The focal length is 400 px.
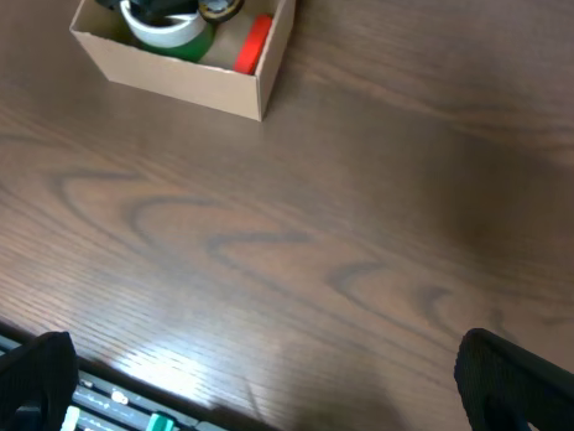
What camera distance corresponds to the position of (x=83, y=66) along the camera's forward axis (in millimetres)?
468

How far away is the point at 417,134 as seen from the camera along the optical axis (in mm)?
467

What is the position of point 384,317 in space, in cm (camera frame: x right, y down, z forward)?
(10.1, 10.7, 42.6)

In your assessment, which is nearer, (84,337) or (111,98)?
(84,337)

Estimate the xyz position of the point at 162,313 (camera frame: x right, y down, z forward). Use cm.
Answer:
(-13.2, 10.4, 41.8)

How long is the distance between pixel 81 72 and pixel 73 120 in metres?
0.062

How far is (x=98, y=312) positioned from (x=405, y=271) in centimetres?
33.0

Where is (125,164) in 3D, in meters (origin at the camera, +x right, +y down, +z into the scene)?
(-0.184, -0.059, 0.447)

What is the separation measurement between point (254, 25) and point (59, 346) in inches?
16.82

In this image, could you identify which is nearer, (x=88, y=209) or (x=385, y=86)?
(x=88, y=209)

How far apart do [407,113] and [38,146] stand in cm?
42.9

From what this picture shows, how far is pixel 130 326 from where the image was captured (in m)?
0.414

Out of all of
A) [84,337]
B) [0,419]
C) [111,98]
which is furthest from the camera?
[111,98]

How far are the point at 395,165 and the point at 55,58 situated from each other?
0.425 m

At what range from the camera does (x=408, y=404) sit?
41.1cm

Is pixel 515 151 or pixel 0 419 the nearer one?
pixel 0 419

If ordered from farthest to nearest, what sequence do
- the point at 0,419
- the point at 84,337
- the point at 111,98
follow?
the point at 111,98 > the point at 84,337 > the point at 0,419

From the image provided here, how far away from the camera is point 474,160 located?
18.24 inches

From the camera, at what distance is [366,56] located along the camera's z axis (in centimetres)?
48.3

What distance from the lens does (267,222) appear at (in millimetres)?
441

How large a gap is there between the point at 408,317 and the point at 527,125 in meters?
0.261

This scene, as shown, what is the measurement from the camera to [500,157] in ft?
1.526

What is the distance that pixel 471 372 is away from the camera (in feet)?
0.300
